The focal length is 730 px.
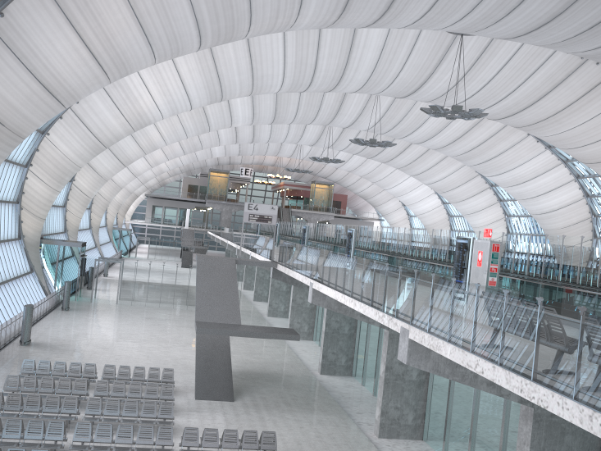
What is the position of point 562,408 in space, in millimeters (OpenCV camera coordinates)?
(3039, 2129, 8397)

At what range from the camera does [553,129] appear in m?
52.3

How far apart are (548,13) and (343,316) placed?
16.4 meters

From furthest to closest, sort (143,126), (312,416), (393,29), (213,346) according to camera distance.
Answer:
(143,126)
(393,29)
(213,346)
(312,416)

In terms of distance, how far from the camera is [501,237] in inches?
964

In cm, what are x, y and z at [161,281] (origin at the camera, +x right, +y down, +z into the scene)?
(-993, 400, 5197)

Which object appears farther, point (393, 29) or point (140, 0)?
point (393, 29)

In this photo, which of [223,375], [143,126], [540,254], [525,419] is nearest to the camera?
[525,419]

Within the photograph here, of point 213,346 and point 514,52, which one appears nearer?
point 213,346

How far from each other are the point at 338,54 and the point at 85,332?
22281 mm

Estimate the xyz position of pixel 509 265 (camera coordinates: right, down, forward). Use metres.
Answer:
(6.84, 1.30, 23.69)

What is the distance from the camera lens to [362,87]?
50.4 metres

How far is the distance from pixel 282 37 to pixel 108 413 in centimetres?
2744

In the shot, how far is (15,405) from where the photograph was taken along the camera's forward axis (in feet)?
70.7

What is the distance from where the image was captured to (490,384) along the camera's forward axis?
46.7ft

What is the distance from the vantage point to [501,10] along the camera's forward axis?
104ft

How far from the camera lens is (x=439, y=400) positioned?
2347 centimetres

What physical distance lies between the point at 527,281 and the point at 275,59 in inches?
1154

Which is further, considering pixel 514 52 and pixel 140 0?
pixel 514 52

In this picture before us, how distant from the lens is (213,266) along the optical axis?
30.9 metres

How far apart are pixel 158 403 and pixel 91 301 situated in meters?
28.6

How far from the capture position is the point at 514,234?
23552 millimetres

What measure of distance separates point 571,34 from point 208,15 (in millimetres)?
17112
